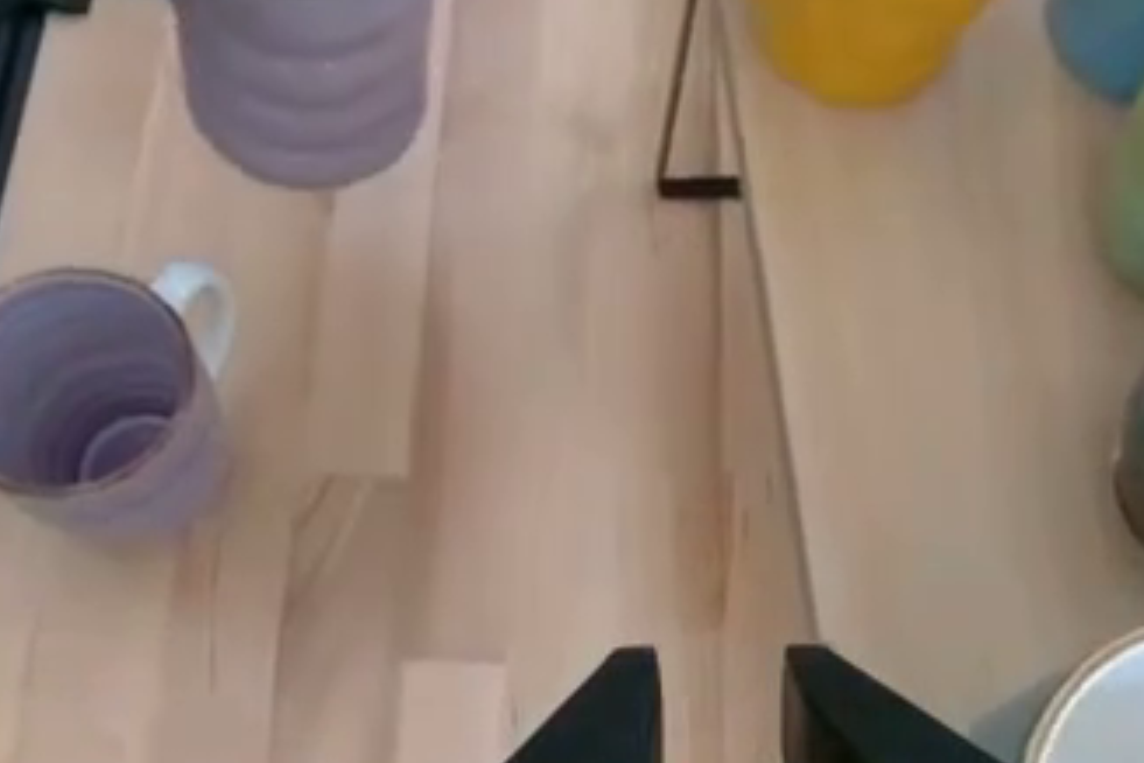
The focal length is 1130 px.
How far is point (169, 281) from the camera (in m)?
0.416
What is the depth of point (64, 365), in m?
0.434
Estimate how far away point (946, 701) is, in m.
0.334
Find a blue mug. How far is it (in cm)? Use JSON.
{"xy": [1103, 12], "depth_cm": 39.3}
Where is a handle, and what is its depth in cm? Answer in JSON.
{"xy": [194, 292], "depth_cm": 42.1}
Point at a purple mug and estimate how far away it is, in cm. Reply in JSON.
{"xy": [85, 358], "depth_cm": 43.6}
